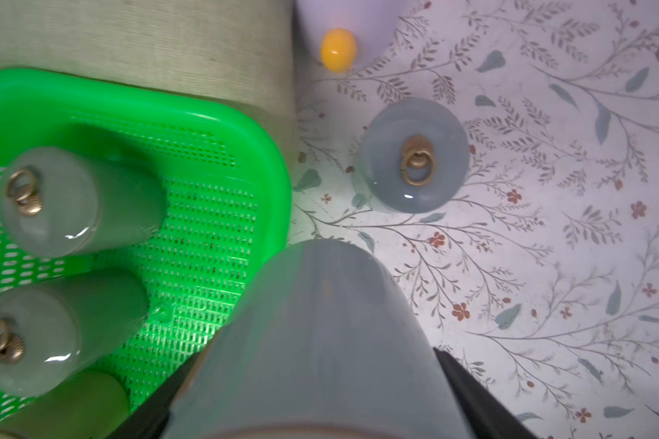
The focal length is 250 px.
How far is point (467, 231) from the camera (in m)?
0.274
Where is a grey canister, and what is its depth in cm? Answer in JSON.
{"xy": [78, 204], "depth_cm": 19.2}
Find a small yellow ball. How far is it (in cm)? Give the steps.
Location: (338, 49)
Opposite edges: (321, 48), (356, 52)
Apparent size = √((356 − 321)² + (52 − 48)²) = 35 px
Actual size ≈ 3.0 cm
Depth = focal length × actual size ÷ apparent size = 250 × 3.0 ÷ 35 = 21.4 cm
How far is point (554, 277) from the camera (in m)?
0.272
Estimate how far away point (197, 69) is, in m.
0.180
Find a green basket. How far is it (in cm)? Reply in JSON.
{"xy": [214, 158], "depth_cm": 24.8}
